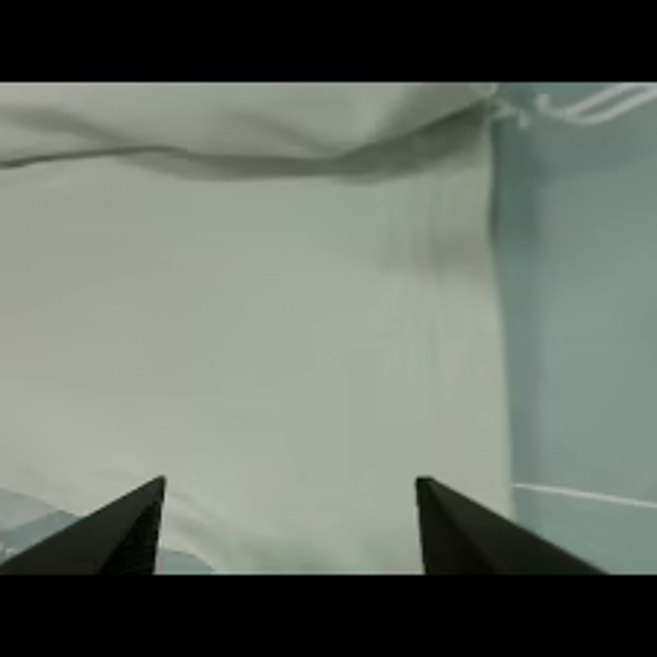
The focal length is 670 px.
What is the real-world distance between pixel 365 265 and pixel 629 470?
0.104 m

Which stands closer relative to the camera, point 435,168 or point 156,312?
point 435,168

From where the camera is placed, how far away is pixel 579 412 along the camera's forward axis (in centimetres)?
20.8

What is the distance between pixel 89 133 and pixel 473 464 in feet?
0.642

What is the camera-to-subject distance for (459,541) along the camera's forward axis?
0.532 feet

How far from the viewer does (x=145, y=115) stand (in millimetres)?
251

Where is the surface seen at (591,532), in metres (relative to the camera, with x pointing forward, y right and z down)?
(0.222, 0.101, 0.055)

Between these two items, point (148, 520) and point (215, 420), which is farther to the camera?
point (215, 420)

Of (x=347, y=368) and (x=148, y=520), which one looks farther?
(x=347, y=368)

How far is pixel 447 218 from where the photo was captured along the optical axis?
20.5 centimetres

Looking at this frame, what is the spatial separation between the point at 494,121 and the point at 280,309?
3.94 inches

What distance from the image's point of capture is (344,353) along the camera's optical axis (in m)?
0.245

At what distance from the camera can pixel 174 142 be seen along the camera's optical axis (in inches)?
9.80

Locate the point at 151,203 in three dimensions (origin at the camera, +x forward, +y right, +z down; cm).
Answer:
(26.6, -5.3, -6.4)

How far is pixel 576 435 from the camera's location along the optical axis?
211 mm

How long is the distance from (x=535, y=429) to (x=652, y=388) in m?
0.037

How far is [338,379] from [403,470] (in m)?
0.042

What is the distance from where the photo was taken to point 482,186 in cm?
19.6

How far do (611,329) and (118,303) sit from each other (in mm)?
199

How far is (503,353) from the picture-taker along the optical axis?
21.3 centimetres

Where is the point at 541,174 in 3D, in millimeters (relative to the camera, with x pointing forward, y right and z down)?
(187, 71, -53)
